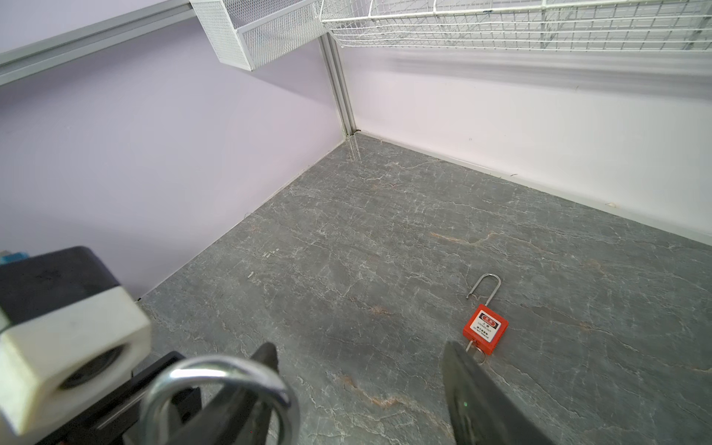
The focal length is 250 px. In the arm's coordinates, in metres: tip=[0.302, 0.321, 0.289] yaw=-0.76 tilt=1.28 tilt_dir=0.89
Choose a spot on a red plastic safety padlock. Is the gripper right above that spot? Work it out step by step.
Red plastic safety padlock: pixel (486, 327)
Going straight down, the gripper lands: below the picture
Error right in the picture ≈ 0.111 m
Error up in the picture ≈ 0.105 m
Picture right, in the arm's axes = (cos(yaw), sin(yaw)) = (cos(-0.76), sin(-0.76)) = (0.725, -0.689)
Picture up, in the arm's axes = (-sin(yaw), cos(yaw)) = (0.689, 0.725)
Move = error right · picture right + error up · picture up = 0.111 · (0.725, -0.689) + 0.105 · (0.689, 0.725) = (0.153, 0.000) m
Target = tip + move = (0.302, 0.321) + (0.153, 0.000) = (0.455, 0.321) m
Distance to move = √(0.153² + 0.000²) = 0.153 m
Lined up (within 0.02 m)? 0.153 ≥ 0.02, so no
